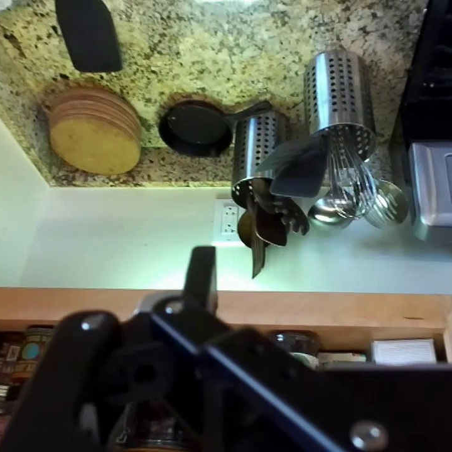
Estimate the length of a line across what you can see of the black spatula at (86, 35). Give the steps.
Real size ≈ 9.8 cm
Edges: (64, 42), (114, 27)
Size in pixels = sqrt((114 - 64)^2 + (42 - 27)^2) = 52 px
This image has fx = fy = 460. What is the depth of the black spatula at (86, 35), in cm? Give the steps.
Distance = focal length * real size / size in pixels = 460 * 9.8 / 52 = 86.7 cm
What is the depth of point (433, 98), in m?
0.888
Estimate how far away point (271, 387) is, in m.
0.082
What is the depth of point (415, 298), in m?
0.536
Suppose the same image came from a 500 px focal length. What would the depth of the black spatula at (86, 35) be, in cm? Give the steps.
Distance = focal length * real size / size in pixels = 500 * 9.8 / 52 = 94.2 cm
